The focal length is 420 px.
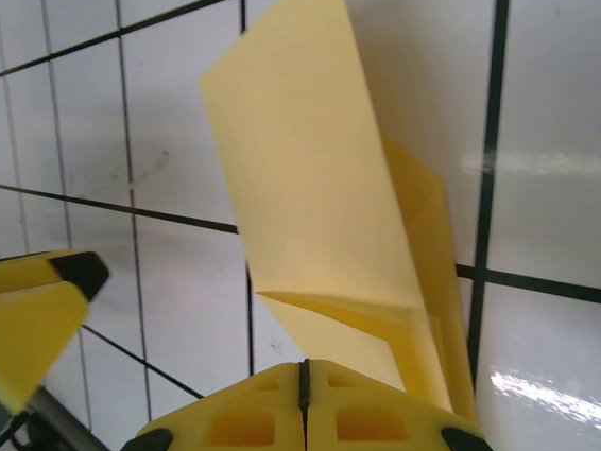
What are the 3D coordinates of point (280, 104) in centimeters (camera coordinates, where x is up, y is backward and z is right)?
(4.0, -13.8, -0.7)

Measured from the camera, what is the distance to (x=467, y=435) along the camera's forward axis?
0.200 feet

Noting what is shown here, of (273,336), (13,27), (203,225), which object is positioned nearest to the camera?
(273,336)

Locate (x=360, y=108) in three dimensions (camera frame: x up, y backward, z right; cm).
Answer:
(3.2, -11.6, 1.7)

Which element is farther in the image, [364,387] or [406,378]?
[406,378]

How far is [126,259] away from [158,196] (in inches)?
2.35

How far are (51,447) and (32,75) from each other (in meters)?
0.34

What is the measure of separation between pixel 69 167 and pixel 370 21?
0.820 ft

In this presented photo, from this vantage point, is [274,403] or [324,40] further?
[324,40]

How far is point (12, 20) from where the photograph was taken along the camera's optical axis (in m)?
0.33

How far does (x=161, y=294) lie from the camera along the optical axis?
0.24 m

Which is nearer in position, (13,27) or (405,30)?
(405,30)

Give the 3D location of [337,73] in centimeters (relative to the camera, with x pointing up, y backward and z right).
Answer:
(4.3, -11.8, 1.0)

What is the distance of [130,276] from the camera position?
264mm

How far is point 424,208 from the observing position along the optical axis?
130 millimetres

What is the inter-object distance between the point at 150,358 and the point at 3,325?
0.15m

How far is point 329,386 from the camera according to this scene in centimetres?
7.7

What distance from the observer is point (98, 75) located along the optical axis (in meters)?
0.25

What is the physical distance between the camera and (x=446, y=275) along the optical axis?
0.426 feet

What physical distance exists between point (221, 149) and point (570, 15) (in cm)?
12.3

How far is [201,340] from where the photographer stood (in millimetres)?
224

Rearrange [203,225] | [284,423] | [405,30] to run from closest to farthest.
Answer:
[284,423] < [405,30] < [203,225]
